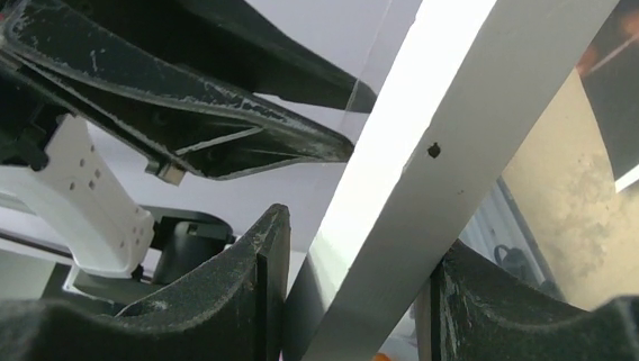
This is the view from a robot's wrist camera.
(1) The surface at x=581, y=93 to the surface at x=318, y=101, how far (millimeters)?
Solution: 467 millimeters.
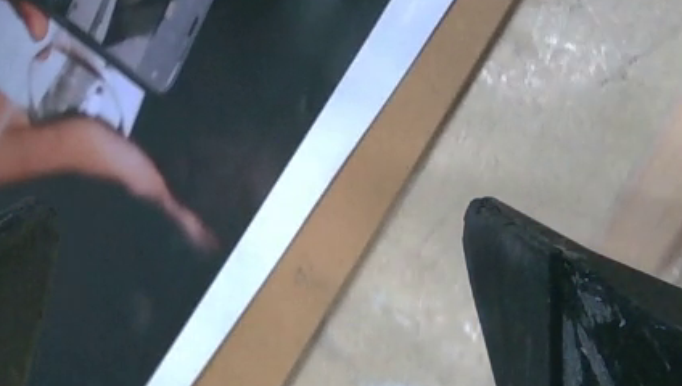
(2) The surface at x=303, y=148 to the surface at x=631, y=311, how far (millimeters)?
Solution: 150 millimeters.
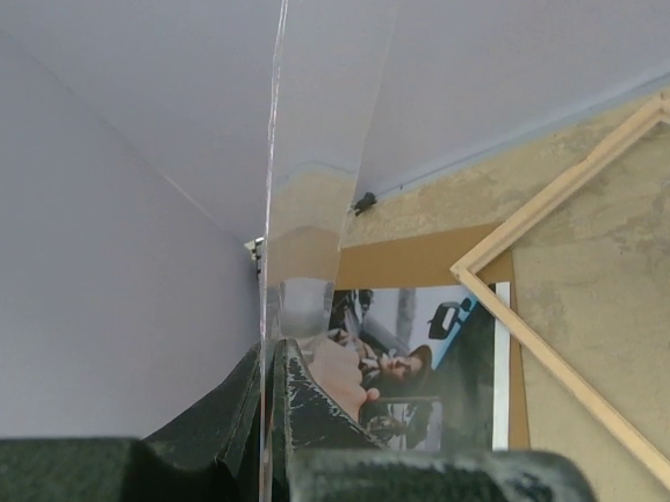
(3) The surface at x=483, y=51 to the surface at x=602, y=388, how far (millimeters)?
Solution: 424 millimeters.
